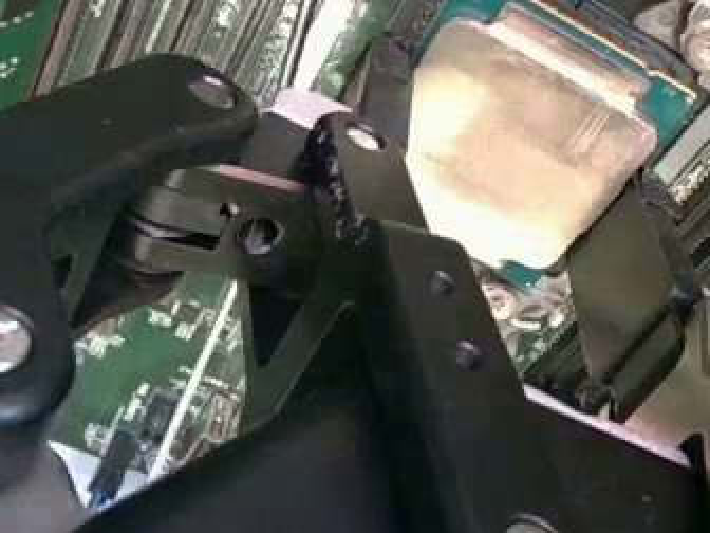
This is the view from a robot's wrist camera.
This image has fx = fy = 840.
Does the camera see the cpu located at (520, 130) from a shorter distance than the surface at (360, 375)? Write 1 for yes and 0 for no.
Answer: 0
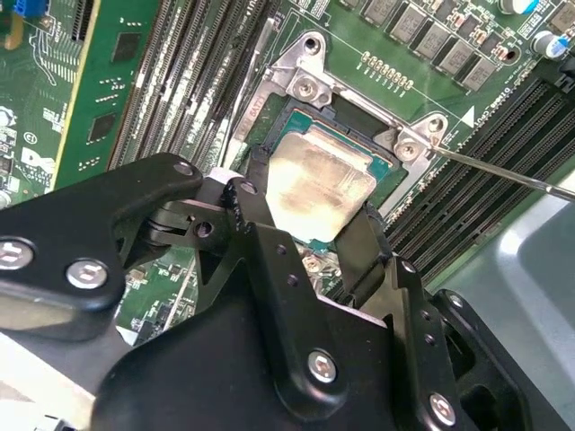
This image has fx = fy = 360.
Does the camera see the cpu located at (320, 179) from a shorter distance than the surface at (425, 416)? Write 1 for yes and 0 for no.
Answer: 0
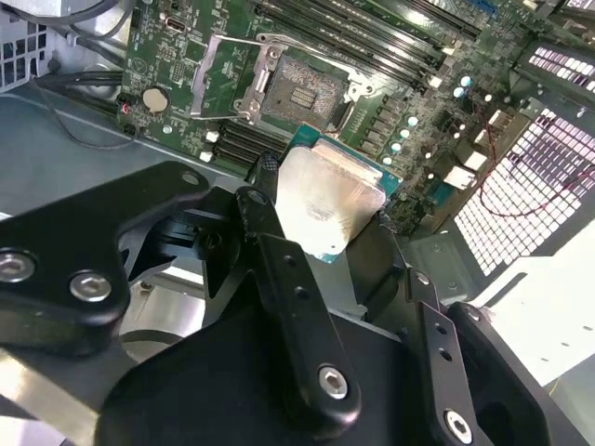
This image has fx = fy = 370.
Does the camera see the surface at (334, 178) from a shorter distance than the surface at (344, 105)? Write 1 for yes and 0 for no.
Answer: 1
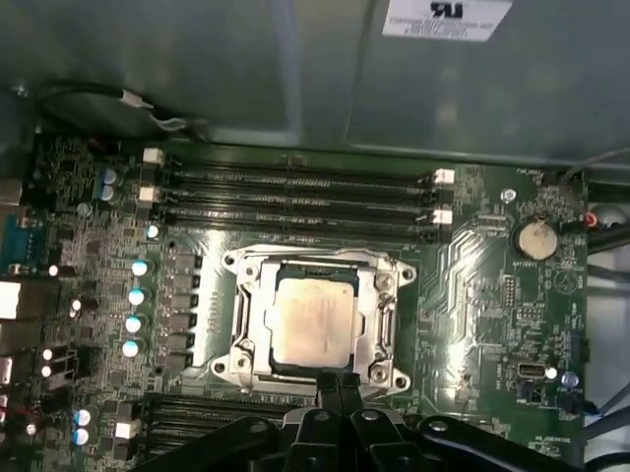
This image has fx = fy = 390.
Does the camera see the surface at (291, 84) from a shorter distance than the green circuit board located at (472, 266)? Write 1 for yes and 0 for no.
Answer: 1
